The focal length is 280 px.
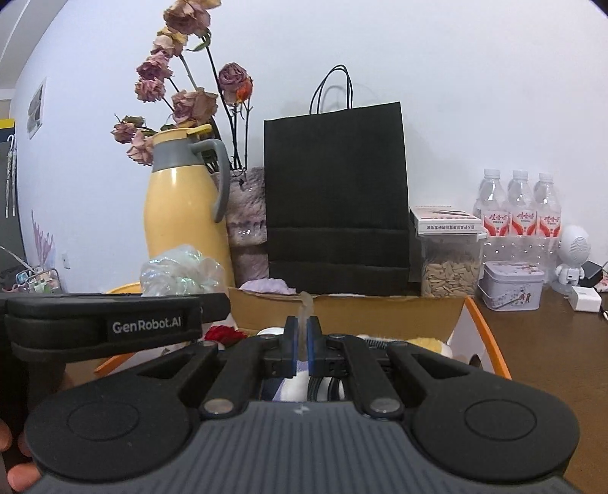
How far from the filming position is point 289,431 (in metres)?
0.047

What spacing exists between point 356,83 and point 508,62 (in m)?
0.333

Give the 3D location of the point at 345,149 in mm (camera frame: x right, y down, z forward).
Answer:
(67, -167, 430)

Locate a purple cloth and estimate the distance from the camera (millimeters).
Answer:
[266, 285], 386 millimeters

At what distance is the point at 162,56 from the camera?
1.173 feet

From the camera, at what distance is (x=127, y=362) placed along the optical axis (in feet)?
0.717

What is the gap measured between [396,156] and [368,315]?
23.7cm

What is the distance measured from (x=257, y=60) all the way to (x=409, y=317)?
1.991 feet

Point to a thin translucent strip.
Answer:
[306, 304]

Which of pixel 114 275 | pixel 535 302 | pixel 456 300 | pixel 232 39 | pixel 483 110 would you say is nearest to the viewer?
pixel 456 300

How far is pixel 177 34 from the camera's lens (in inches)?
14.69

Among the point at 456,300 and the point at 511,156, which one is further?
the point at 511,156

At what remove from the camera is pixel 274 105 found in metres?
0.552

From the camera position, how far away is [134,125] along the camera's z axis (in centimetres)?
50.2

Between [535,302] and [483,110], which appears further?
[483,110]

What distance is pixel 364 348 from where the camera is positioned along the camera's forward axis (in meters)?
0.087

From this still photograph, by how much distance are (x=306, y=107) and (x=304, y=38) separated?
0.171 metres

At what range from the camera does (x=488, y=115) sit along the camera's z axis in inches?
16.09

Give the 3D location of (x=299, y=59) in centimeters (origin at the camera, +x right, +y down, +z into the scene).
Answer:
(-0.9, -41.7, 50.5)
